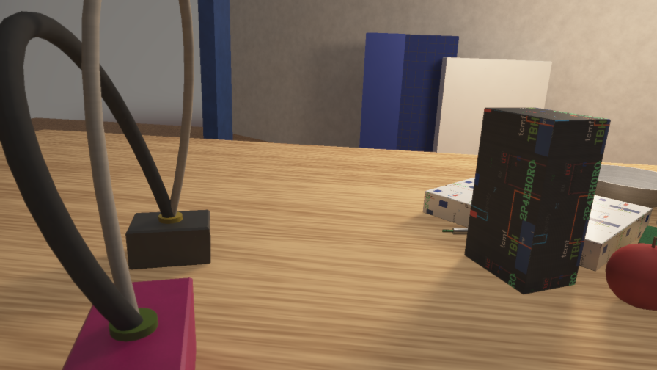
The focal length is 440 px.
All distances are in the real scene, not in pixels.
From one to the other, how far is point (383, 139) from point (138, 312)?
205.1 cm

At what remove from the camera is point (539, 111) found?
1.448 feet

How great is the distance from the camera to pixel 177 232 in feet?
1.442

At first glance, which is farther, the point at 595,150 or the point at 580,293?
the point at 580,293

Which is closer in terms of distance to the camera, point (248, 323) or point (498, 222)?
point (248, 323)

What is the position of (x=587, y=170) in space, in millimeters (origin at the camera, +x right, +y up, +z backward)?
(239, 13, -406)

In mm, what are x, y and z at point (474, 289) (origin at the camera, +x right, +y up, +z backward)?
(142, -102, -429)

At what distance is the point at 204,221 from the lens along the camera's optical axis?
0.462 metres

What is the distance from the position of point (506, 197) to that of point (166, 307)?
1.071ft

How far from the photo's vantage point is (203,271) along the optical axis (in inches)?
17.40

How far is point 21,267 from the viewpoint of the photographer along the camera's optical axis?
17.17 inches

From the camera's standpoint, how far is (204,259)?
1.491 feet

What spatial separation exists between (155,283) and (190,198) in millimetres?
375

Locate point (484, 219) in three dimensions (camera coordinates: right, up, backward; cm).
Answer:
(16.5, -3.6, -46.7)

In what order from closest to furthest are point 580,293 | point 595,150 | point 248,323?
point 248,323 < point 595,150 < point 580,293

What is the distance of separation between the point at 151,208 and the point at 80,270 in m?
0.427

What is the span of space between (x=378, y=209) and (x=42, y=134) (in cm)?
90.2

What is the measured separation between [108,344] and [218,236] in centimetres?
29.4

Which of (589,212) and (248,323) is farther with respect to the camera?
(589,212)

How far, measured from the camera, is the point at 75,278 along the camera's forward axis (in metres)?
0.205

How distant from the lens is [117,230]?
0.798 feet

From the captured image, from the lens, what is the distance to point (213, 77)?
212.8 cm

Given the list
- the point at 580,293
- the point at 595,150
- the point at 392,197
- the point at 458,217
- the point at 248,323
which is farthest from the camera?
the point at 392,197
